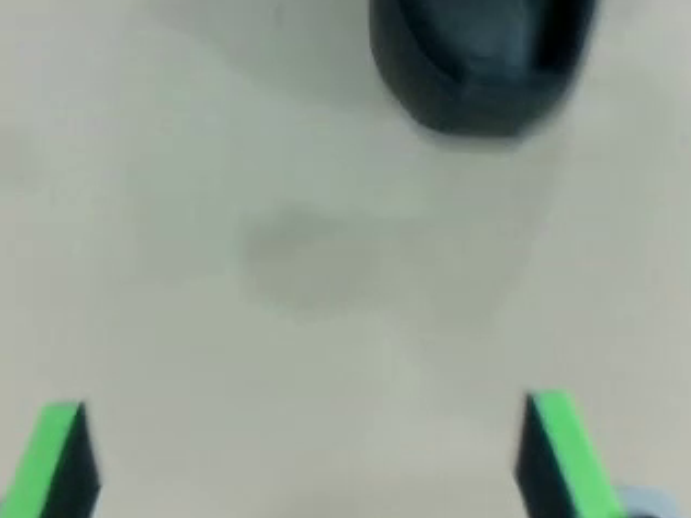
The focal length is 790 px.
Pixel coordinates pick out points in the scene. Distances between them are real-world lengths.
Checking: how far is the spot at column 106, row 77 from the spot at column 221, row 114? About 4.8cm
Checking: how far is the spot at column 241, row 121 from the spot at column 156, row 199? About 4.6cm
Checking: how far is the spot at column 447, row 497 from the spot at column 580, row 256? About 11.9cm
What's the distance to the spot at column 580, row 256 from the camera position? About 31.1cm
How far away from the viewer does the spot at column 241, row 121 sit? About 29.7cm
is the spot at column 156, row 199 further away than 70cm from cam
True or false? False
What's the range from the camera to the spot at column 447, row 497? About 34.0cm
Work out how far the spot at column 221, row 114 is from the camera's viewpoint. About 29.6cm
